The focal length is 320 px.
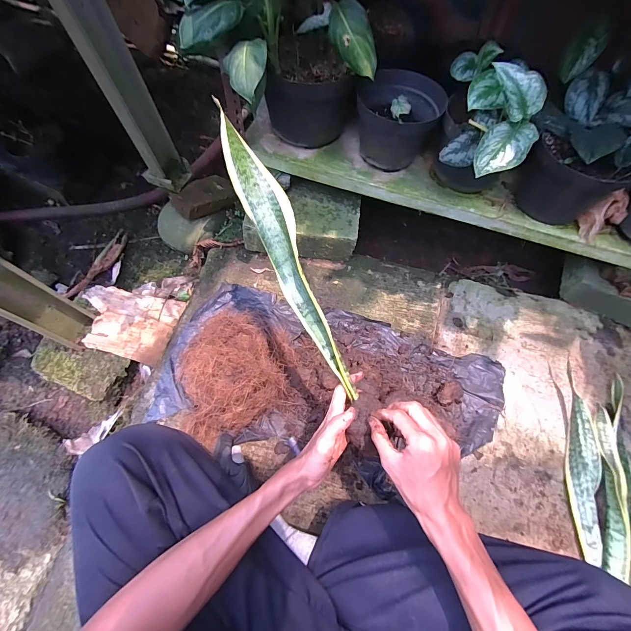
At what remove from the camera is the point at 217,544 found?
0.338 m

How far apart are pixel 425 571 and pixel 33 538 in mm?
649

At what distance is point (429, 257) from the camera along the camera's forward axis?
914 millimetres

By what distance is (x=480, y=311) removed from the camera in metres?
0.731

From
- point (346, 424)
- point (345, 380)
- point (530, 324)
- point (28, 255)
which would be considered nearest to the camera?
point (346, 424)

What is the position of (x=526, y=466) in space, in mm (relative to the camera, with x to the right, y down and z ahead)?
(391, 280, 588)

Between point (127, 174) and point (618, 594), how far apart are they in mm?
1442

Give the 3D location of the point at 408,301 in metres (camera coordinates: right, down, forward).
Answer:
(0.215, -0.033, 0.732)

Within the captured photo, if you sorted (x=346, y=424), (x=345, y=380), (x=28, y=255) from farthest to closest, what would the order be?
(x=28, y=255) > (x=345, y=380) > (x=346, y=424)

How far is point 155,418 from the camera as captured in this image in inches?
24.00

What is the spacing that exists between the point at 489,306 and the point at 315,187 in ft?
1.667

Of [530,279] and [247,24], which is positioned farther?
[530,279]

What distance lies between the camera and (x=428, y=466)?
33.7cm

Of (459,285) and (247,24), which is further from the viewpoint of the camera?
(459,285)

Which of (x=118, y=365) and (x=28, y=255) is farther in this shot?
(x=28, y=255)

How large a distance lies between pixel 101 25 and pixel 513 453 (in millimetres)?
1049

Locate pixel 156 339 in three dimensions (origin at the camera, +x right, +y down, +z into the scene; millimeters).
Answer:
(-349, 53, 698)

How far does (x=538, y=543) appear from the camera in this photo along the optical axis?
1.758 feet

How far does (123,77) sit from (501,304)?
90.7cm

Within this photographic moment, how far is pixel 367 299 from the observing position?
2.398 feet

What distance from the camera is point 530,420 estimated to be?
0.624 meters

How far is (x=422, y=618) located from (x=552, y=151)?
0.753m

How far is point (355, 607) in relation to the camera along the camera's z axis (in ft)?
1.280
